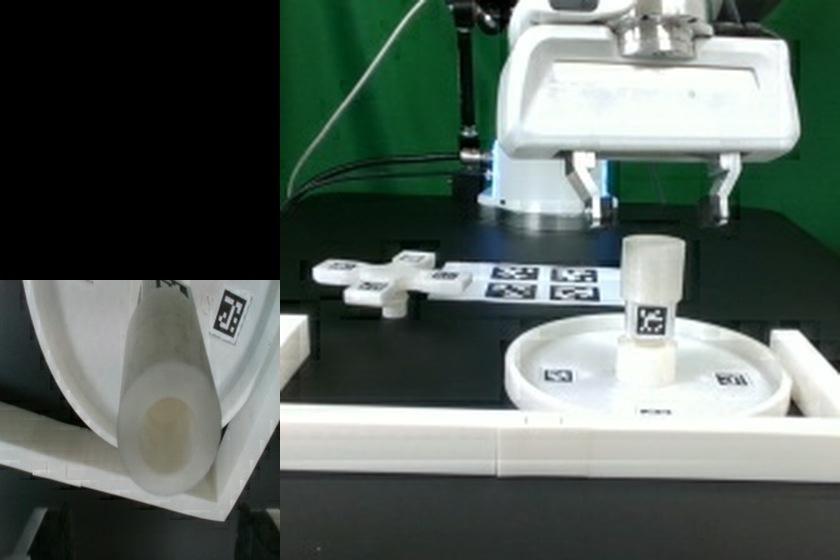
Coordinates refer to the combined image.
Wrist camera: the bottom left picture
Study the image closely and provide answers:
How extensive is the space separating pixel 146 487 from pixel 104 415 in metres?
0.123

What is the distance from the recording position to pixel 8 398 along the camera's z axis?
0.205 meters

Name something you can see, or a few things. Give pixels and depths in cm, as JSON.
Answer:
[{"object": "disc", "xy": [94, 337], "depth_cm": 17.5}]

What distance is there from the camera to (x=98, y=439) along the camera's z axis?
21.1cm

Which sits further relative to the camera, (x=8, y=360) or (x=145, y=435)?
(x=8, y=360)

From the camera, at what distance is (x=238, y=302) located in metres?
0.163

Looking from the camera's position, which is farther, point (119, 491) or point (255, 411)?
point (119, 491)

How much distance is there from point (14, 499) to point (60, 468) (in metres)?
0.118

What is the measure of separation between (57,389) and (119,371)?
0.066m

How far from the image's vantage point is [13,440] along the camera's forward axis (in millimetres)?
193

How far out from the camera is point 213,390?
0.073 m

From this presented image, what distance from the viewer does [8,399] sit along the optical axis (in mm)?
206

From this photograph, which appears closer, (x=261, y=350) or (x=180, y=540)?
(x=261, y=350)

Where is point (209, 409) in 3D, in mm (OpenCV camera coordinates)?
(26, -2, 75)

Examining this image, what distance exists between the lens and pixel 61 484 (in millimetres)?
257

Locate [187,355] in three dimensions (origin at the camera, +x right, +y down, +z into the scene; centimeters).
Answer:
(1.6, -1.3, 7.1)

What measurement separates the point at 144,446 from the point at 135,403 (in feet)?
0.052

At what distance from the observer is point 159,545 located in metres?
0.314
